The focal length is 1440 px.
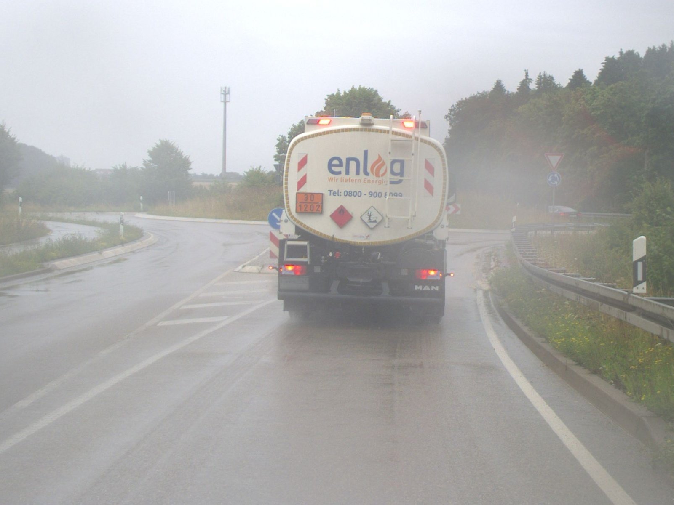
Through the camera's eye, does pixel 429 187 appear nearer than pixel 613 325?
No

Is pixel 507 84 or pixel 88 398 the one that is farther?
pixel 507 84

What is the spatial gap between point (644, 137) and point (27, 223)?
41.7m

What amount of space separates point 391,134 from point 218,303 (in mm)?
3434

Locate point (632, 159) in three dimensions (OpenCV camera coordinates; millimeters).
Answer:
(2839, -889, 13844)

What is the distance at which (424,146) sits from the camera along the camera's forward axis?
2054 centimetres

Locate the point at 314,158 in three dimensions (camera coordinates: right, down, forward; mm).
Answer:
(-315, -1342, 20699)

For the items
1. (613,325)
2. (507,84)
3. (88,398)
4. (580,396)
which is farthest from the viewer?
(507,84)

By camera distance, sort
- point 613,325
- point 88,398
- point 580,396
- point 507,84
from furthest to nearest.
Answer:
point 507,84
point 613,325
point 580,396
point 88,398

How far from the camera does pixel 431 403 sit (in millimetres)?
20406

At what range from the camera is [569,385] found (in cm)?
1398

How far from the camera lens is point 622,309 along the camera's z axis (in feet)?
45.7

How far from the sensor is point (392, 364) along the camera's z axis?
20429mm

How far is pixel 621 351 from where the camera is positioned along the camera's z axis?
14.0 metres

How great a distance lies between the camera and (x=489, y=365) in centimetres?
2046

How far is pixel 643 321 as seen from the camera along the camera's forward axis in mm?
13891

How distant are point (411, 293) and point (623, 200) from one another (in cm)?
691

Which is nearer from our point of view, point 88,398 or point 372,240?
point 88,398

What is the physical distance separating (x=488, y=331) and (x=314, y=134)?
3.76 metres

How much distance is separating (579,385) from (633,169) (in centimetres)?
213

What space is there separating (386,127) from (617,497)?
12.8 metres

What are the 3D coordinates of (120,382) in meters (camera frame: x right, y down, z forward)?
(-2.00, 1.20, 13.38)

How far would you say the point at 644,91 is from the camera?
45.5ft
